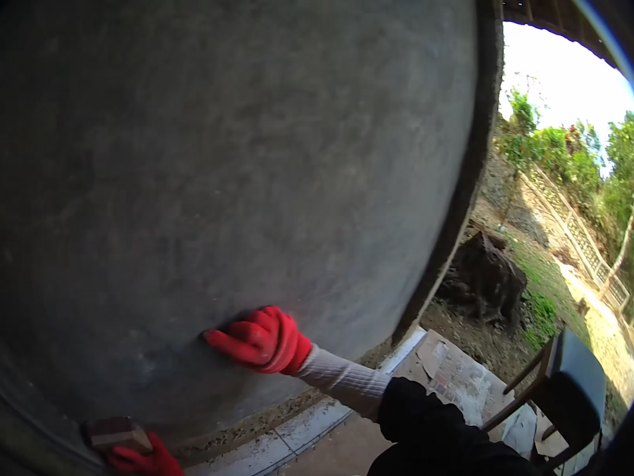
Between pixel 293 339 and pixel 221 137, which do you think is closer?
pixel 221 137

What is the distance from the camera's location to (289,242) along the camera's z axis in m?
0.278

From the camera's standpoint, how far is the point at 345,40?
19.6cm

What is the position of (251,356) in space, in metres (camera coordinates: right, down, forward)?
(-0.073, 0.137, 0.252)

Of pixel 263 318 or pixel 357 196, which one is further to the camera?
pixel 357 196

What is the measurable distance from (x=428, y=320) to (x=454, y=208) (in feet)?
2.426

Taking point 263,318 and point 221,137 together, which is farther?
point 263,318

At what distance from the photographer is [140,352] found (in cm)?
19.6

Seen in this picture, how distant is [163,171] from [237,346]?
200 mm

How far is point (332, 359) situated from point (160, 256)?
0.270 meters

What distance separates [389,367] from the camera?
79.2cm

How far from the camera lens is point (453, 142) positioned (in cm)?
48.9

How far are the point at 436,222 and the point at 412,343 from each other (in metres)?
0.581

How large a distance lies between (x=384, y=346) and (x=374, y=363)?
0.082m

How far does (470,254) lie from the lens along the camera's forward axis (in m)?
1.341

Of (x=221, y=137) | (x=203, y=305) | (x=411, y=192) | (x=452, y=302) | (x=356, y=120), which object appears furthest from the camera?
(x=452, y=302)

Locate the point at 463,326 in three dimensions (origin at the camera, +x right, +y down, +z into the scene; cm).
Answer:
(86.7, 49.5, 116.0)

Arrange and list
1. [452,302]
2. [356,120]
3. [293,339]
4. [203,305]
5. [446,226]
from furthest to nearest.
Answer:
[452,302] → [446,226] → [293,339] → [356,120] → [203,305]

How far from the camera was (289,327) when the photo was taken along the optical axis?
0.297 m

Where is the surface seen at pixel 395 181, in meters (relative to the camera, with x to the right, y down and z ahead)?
(0.129, -0.091, 0.374)

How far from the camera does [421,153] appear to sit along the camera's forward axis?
1.304 feet

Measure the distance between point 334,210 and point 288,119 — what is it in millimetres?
133

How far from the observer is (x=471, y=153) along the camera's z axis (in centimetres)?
62.6
